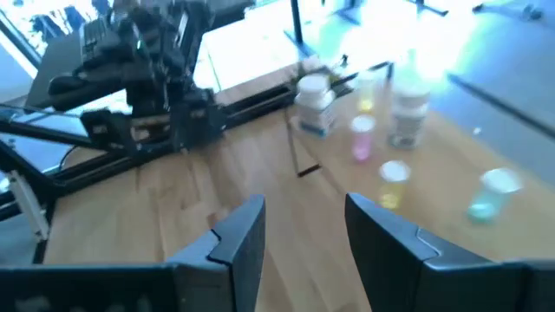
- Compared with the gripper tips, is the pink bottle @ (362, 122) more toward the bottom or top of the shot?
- top
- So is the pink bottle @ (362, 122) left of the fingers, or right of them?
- right
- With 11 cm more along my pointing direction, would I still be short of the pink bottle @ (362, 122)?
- yes
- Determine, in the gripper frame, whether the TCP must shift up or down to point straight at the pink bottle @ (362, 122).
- down
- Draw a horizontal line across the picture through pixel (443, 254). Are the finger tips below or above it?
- above
